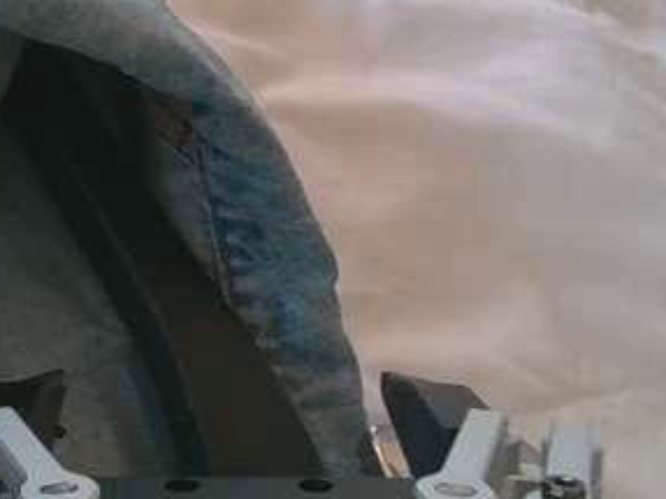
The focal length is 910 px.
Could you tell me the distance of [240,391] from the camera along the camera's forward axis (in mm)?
250

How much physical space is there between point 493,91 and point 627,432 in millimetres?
160

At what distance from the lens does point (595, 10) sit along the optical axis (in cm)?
55.4

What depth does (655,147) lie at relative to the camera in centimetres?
46.8

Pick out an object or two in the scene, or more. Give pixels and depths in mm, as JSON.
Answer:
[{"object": "black strip", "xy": [147, 300], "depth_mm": 252}]

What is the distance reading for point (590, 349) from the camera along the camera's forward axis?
378 millimetres

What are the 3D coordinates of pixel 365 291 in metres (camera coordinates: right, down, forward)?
(0.010, 0.014, 0.335)

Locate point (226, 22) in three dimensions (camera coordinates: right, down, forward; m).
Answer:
(-0.044, -0.094, 0.369)

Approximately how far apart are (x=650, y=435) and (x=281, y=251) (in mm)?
178

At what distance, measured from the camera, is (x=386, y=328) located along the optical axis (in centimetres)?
33.0

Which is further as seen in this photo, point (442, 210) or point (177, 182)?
point (442, 210)

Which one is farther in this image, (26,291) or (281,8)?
(281,8)

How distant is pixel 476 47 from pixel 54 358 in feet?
0.906

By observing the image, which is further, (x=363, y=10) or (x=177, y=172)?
(x=363, y=10)

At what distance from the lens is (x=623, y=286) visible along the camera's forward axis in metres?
0.406

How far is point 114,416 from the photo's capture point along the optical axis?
9.85 inches

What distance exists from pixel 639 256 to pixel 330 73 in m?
0.156

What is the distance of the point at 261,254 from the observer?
0.269 m
